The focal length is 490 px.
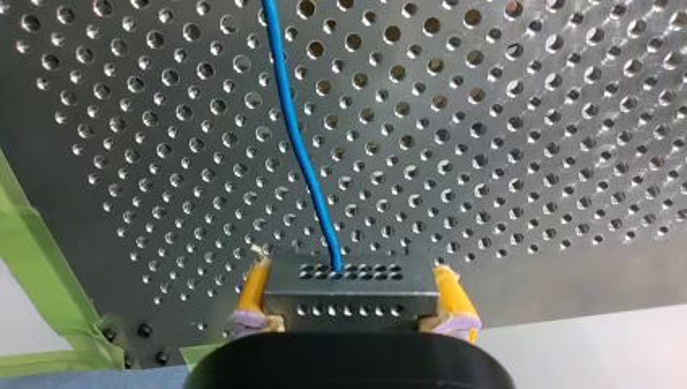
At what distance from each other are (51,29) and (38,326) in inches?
9.26

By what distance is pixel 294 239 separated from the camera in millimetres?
319

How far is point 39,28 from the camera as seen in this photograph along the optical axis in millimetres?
251

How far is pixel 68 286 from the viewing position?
34.7 cm

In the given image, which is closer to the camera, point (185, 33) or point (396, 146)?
point (185, 33)

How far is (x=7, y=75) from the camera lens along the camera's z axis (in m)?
0.265

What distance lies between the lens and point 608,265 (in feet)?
1.066

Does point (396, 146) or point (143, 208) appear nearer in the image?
point (396, 146)

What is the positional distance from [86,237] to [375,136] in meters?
0.201

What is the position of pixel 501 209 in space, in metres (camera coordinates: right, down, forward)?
(0.097, 0.001, 0.304)

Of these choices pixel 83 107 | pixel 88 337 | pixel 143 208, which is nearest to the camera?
pixel 83 107

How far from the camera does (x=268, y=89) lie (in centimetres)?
26.6

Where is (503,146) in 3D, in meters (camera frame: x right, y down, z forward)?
(0.091, -0.035, 0.281)

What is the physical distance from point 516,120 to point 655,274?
0.508 feet

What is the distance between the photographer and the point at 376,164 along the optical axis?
289 millimetres

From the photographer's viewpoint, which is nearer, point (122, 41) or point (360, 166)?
point (122, 41)

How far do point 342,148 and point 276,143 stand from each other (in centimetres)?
3.9

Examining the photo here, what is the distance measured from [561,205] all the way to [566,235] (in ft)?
0.081

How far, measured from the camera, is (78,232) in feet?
1.051

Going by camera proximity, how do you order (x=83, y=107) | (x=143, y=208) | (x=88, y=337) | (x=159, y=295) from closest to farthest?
(x=83, y=107) < (x=143, y=208) < (x=159, y=295) < (x=88, y=337)

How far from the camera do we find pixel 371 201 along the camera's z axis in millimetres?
303

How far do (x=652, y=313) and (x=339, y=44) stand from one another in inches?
11.36

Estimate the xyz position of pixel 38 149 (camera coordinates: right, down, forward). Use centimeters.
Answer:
(-18.1, -3.4, 28.9)
